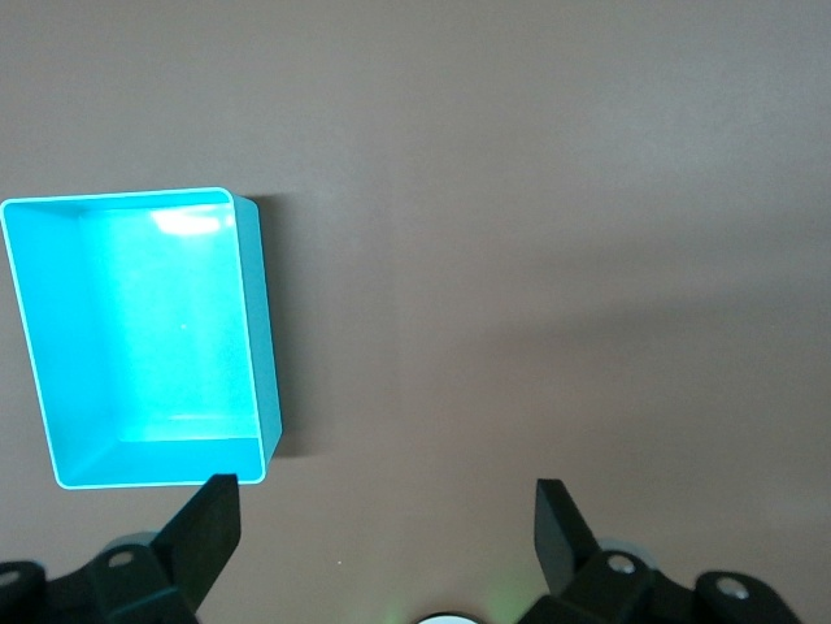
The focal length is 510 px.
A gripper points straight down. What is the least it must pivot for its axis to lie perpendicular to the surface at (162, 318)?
Approx. 0 degrees.

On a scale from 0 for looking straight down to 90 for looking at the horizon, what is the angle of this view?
Approx. 11 degrees.

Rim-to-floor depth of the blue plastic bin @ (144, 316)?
Approx. 95 millimeters.

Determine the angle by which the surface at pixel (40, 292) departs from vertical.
Approx. 3 degrees.

